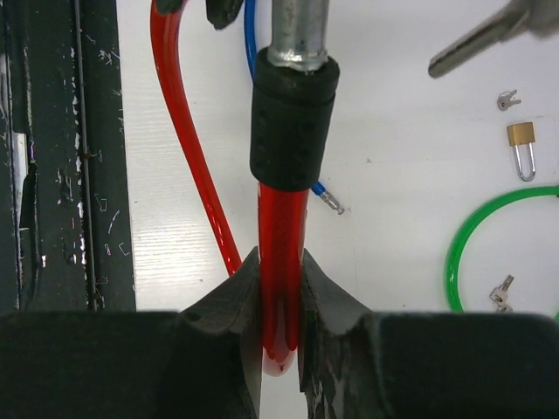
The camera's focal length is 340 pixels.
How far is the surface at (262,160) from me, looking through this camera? about 0.076 meters
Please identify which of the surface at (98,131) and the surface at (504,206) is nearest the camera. the surface at (98,131)
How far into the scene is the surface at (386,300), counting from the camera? about 0.394 meters
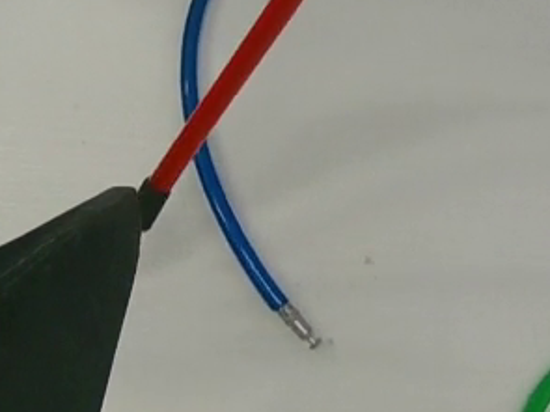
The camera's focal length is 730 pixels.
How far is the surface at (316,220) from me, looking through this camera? about 0.507 meters
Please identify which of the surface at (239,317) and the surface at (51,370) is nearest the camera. the surface at (51,370)
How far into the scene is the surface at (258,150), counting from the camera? about 0.517 meters
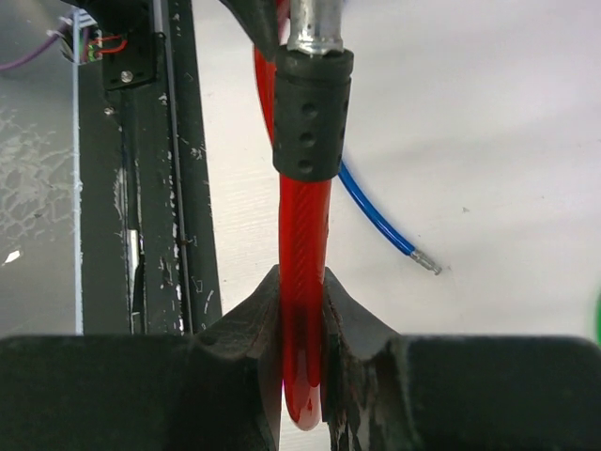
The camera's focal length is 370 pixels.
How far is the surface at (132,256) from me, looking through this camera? about 0.419 meters
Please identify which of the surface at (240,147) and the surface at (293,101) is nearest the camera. the surface at (293,101)
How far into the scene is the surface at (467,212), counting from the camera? about 0.370 meters
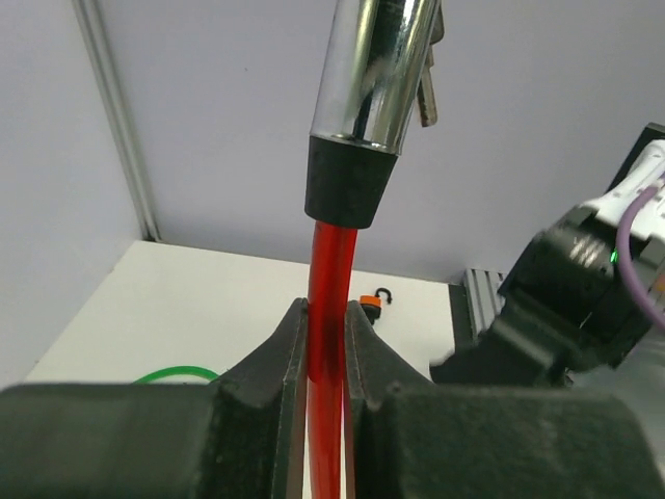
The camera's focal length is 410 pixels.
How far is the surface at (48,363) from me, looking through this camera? about 0.659 meters
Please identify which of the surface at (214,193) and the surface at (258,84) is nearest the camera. the surface at (258,84)
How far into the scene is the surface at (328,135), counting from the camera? about 0.094 meters
